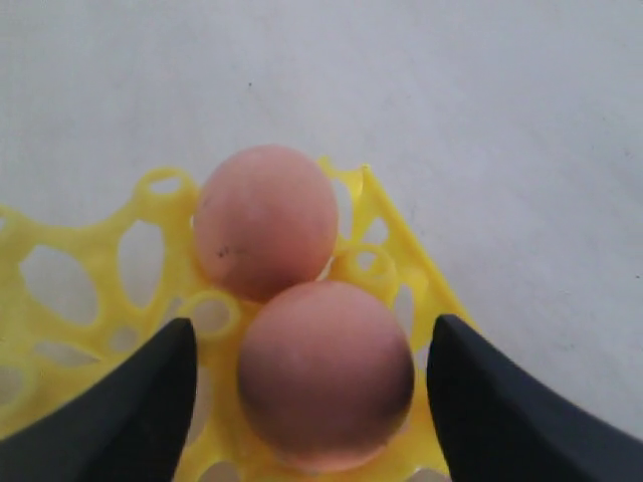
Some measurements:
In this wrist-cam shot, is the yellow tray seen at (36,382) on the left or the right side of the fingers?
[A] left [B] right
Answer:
A
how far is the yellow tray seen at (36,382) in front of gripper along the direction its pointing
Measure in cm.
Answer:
0.5 centimetres
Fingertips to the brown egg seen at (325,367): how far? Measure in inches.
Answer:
0.6 inches
